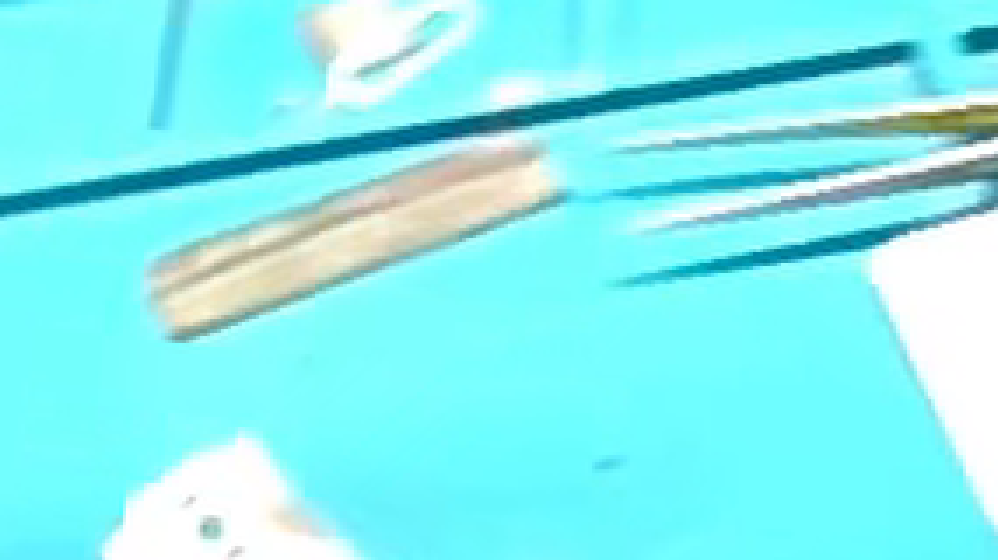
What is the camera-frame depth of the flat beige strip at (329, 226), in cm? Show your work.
Edge pixels: (153, 303), (555, 159)
Real span across the line of sight ≈ 5.6 cm
Span in the image = √((555 - 153)² + (303 - 159)²) = 427 px
Focal length ≈ 2660 px
Distance = focal length × real span / span in the image = 2660 × 5.6 / 427 = 34.9 cm
